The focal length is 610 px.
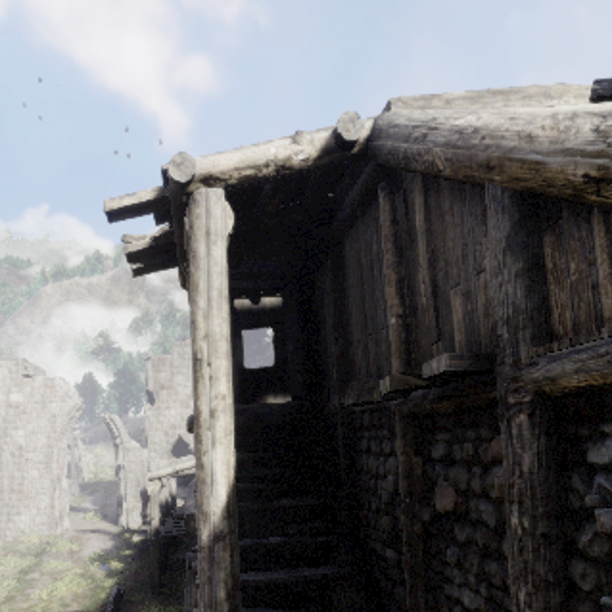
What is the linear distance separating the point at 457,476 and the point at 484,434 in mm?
681

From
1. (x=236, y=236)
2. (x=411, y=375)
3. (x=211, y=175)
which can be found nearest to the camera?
(x=411, y=375)

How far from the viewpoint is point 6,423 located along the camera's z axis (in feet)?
110

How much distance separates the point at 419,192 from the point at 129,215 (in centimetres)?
351

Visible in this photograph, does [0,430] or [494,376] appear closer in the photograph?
[494,376]

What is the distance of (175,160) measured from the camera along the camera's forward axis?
673 centimetres

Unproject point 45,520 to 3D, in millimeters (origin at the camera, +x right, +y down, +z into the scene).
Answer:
(-15382, 12615, 33014)

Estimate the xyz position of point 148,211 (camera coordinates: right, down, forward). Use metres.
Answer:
(-2.00, -1.13, 7.72)

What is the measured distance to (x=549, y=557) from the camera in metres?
3.82

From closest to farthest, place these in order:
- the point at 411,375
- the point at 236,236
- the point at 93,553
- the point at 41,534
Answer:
the point at 411,375
the point at 236,236
the point at 93,553
the point at 41,534

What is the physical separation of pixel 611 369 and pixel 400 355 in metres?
3.27

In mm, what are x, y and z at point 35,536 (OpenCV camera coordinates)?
(-15661, 13275, 32232)

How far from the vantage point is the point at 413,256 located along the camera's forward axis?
652cm

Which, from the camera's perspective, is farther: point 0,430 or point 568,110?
point 0,430

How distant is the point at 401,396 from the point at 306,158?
111 inches

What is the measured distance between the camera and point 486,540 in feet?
15.9

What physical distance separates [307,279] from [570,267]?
771 centimetres

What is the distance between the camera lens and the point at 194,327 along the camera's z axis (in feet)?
21.5

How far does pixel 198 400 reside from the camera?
634 centimetres

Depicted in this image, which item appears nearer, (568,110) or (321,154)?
(568,110)

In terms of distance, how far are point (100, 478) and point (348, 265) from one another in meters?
46.3

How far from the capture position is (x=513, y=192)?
4.51 m

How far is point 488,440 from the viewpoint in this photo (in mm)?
4877
